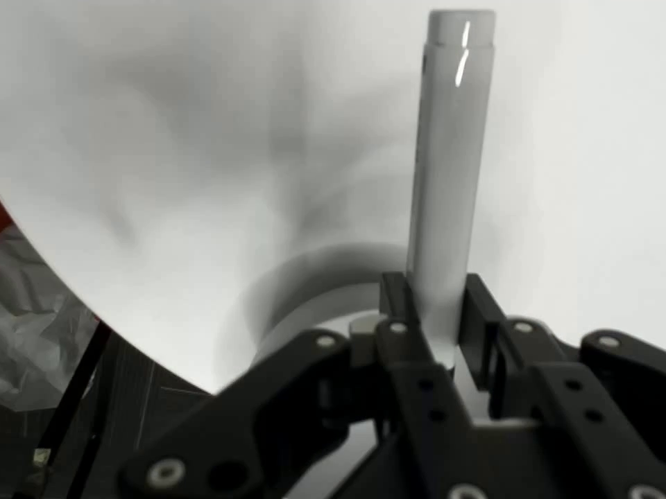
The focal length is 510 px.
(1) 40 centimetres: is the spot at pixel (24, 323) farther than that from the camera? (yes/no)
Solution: yes
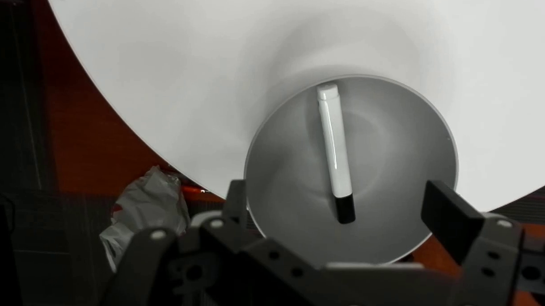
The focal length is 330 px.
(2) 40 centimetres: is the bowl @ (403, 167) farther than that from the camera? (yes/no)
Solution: no
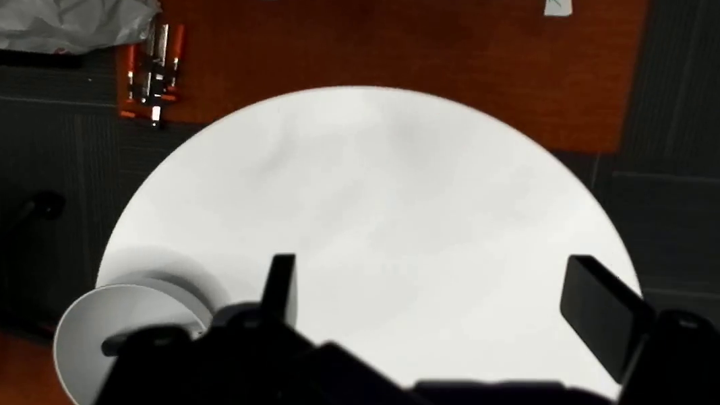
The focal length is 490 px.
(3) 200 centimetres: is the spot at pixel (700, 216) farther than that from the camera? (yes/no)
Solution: no
